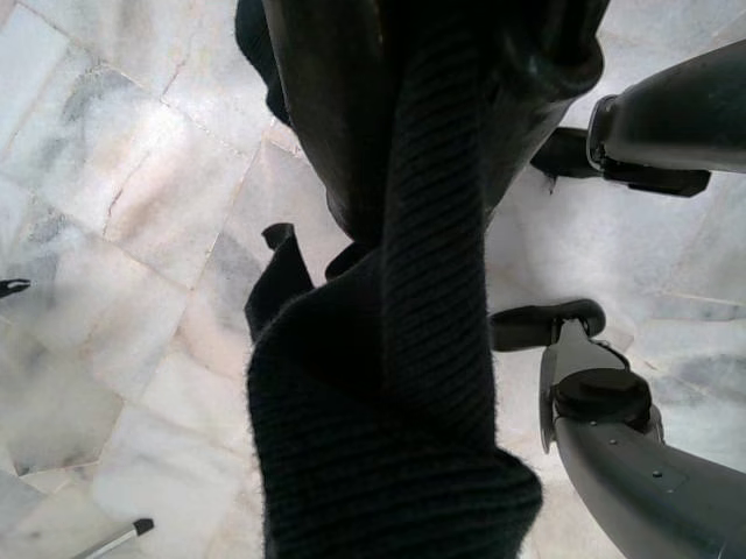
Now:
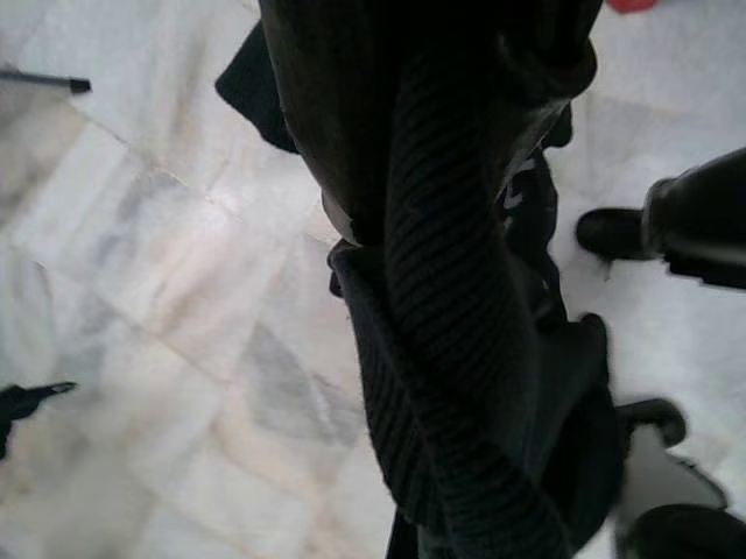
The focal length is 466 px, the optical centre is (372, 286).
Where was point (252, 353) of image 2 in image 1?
[216, 261]
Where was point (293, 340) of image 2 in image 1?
[257, 248]
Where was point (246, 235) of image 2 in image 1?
[207, 142]
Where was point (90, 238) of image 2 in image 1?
[32, 139]
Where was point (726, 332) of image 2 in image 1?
[644, 242]
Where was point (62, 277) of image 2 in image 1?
[2, 182]
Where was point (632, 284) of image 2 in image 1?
[572, 199]
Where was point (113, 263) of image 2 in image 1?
[61, 168]
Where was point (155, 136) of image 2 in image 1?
[100, 28]
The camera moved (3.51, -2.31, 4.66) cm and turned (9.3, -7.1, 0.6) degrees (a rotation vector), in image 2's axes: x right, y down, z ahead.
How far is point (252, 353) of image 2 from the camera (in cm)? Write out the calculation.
In image 1: (216, 261)
Lens distortion: small
Corrected for the turn = (216, 261) rotated by (-9.3, 7.1, -0.6) degrees = (278, 338)
Disparity in x = 278 - 252 = 26 px
Pixels from centre = 278 - 372 = -94 px
Depth = (focal length * move right - pixels from centre * move ahead) / disparity = (466 * 3.51 - (-94) * 4.66) / 26 = (1635.66 - (-438.04)) / 26 = 2073.7 / 26 = 79.8 cm
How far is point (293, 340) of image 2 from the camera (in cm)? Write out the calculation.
In image 1: (257, 248)
Lens distortion: small
Corrected for the turn = (257, 248) rotated by (-9.3, 7.1, -0.6) degrees = (317, 325)
Disparity in x = 317 - 293 = 24 px
Pixels from centre = 317 - 372 = -55 px
Depth = (focal length * move right - pixels from centre * move ahead) / disparity = (466 * 3.51 - (-55) * 4.66) / 24 = (1635.66 - (-256.3)) / 24 = 1891.96 / 24 = 78.8 cm
